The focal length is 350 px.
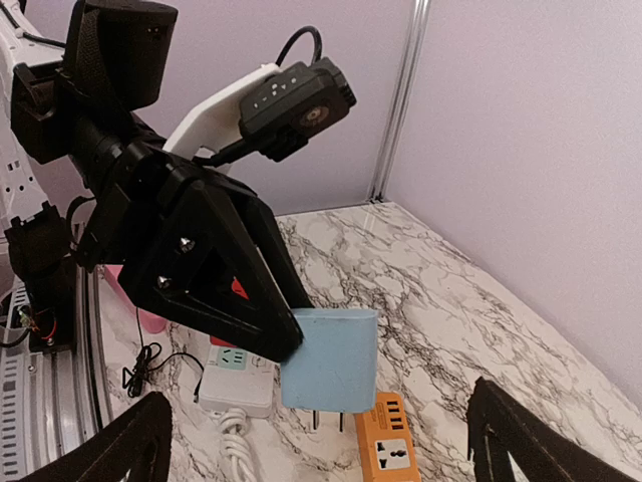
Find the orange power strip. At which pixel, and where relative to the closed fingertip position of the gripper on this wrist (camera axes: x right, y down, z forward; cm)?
(389,442), offset (7.8, 15.7, 21.5)

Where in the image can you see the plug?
(331, 362)

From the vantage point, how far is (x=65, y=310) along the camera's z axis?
1.285 feet

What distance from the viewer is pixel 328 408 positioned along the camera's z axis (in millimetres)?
136

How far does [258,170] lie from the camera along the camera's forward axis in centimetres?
73.5

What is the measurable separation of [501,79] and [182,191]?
2.280ft

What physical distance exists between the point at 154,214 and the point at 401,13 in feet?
2.692

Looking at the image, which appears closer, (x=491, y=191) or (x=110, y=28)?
(x=110, y=28)

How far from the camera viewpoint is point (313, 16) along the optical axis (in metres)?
0.604

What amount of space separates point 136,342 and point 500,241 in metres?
0.681

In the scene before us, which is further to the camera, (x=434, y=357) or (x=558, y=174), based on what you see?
(x=558, y=174)

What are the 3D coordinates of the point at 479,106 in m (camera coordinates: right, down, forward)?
(0.355, -0.279, 0.643)

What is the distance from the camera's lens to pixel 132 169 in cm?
12.8

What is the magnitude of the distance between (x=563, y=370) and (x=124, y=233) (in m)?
0.635

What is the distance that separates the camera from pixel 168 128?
579 mm

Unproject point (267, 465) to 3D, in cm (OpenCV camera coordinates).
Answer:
(-4.6, 23.0, 29.8)

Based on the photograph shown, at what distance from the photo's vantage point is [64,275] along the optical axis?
0.399 m

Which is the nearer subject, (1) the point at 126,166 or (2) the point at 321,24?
(1) the point at 126,166

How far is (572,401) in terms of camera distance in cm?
39.3
